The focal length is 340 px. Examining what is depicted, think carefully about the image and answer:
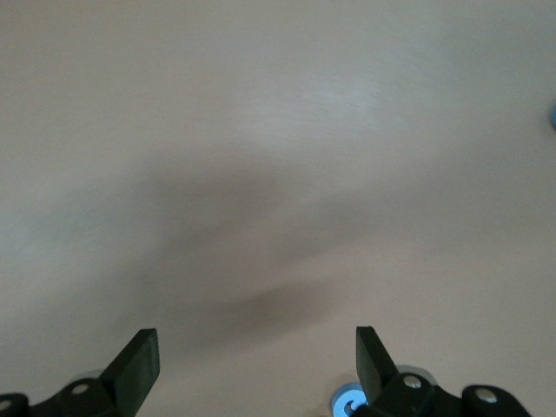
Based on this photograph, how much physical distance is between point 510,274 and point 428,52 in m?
0.169

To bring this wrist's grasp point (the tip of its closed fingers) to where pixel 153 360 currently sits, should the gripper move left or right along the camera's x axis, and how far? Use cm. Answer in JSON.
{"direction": "left", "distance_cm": 4.3}

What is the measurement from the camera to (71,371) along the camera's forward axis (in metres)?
0.249

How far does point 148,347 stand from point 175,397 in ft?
0.487

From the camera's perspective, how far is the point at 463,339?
0.832 feet

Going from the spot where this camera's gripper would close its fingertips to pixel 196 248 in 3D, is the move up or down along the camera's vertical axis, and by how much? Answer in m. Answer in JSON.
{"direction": "up", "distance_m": 0.033}

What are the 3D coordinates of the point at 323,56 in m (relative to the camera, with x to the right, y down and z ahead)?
(0.028, -0.098, 0.215)

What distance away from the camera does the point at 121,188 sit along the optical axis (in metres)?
0.227

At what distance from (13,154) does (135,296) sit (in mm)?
125

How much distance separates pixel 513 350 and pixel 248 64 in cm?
28.7

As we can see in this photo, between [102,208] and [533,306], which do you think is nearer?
[102,208]

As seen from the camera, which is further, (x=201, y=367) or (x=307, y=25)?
(x=201, y=367)

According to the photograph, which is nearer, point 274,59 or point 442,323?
point 274,59

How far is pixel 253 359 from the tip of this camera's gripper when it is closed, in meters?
0.102

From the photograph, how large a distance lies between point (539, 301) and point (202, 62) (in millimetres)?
296

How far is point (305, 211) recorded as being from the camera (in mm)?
233

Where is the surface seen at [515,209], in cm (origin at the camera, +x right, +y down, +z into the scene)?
(16.8, 0.0, 23.7)

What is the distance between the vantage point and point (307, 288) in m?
0.243

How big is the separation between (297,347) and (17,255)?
0.210 meters

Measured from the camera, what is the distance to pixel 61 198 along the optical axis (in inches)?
8.93

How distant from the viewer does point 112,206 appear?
0.229 metres

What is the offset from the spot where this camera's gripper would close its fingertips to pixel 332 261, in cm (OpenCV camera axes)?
(4.8, -2.3, 7.6)

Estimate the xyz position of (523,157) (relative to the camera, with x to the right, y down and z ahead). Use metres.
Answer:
(0.168, -0.036, 0.230)

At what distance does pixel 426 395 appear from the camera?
97 mm

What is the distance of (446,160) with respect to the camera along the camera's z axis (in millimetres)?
229
